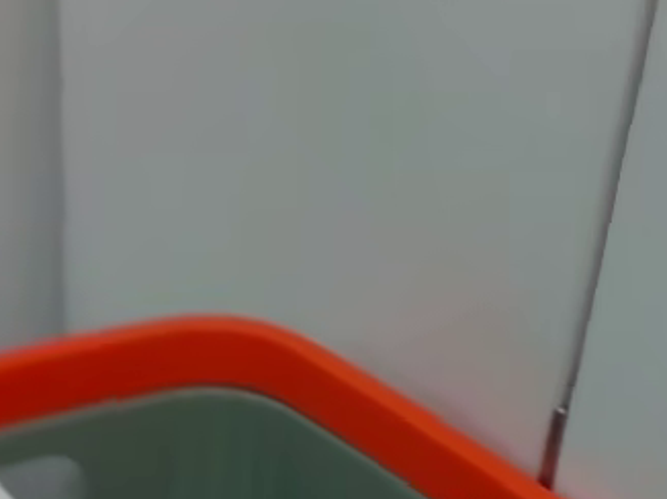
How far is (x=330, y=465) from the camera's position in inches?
16.52

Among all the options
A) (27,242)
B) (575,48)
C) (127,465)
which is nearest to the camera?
(575,48)

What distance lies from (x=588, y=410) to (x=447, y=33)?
11.8cm

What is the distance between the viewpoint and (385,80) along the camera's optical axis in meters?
0.399

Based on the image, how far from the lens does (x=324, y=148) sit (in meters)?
0.435

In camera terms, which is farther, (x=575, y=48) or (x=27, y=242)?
(x=27, y=242)

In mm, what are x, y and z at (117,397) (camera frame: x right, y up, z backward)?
(-72, -50, -417)

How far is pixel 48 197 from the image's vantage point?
71.6 centimetres

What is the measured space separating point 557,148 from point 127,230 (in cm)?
29.5

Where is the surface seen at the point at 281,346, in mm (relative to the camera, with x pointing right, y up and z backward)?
(-18, -33, -420)

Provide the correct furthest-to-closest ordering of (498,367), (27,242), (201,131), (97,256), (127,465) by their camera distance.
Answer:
(27,242)
(97,256)
(201,131)
(127,465)
(498,367)

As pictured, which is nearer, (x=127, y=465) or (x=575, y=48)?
(x=575, y=48)

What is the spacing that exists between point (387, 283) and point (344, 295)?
1.08 inches

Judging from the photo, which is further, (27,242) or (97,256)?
(27,242)

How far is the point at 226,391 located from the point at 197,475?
0.115 feet

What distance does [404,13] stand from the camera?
0.385 m

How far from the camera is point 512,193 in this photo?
35.8 centimetres

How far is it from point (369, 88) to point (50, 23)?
1.040 ft

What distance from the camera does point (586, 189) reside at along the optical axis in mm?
334

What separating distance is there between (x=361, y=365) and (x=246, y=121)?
0.108 metres

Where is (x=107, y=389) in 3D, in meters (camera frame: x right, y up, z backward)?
(-0.075, -0.047, -0.413)

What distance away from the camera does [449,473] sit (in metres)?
0.374

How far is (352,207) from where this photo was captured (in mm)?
426
